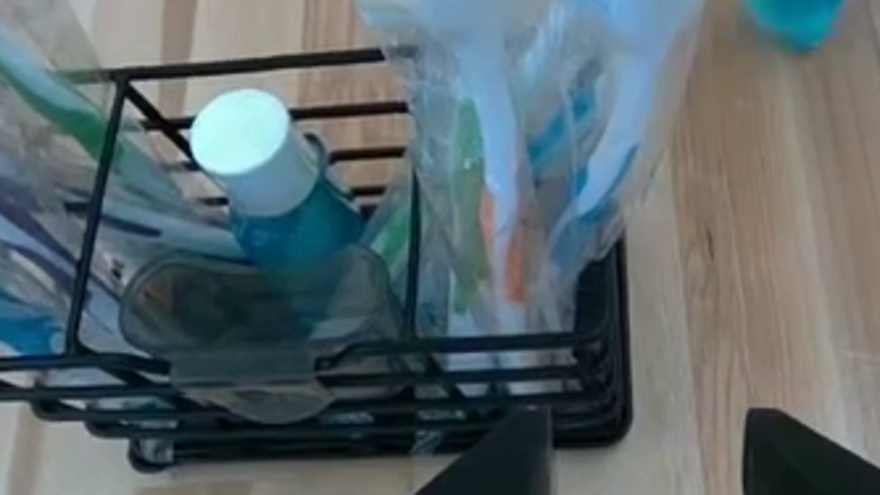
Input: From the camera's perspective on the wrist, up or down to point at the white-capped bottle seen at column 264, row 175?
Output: up
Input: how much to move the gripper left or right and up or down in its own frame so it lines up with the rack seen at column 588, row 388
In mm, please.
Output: left by 5mm / down by 40mm
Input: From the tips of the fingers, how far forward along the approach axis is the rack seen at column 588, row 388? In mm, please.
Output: around 95mm
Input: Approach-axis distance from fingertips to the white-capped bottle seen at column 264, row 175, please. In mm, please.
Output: around 93mm
